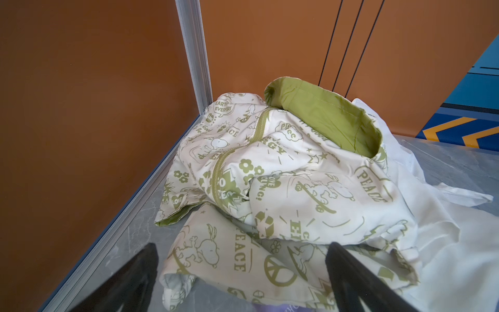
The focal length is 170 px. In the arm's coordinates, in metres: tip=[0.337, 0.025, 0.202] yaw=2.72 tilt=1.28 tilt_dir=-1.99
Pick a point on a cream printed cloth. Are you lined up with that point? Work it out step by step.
Cream printed cloth: at (299, 183)
Spot straight below the gripper: (242, 291)
Offset right in the image ≈ 0.065 m
Offset up in the image ≈ 0.090 m
Image right, in the arm's axes = (cos(yaw), sin(yaw)) = (cos(2.72), sin(2.72)) = (-0.912, 0.409)
Image up, in the arm's axes = (-sin(yaw), cos(yaw)) = (-0.409, -0.912)
Move = offset right × image right + offset up × image up = 0.065 × (-0.912, 0.409) + 0.090 × (-0.409, -0.912) = (-0.096, -0.055) m
New position = tip + move = (0.337, 0.025) + (-0.096, -0.055) = (0.241, -0.030) m
Distance to move = √((-0.096)² + (-0.055)²) = 0.111 m
Lined up (within 0.02 m)? 0.111 ≥ 0.02, so no
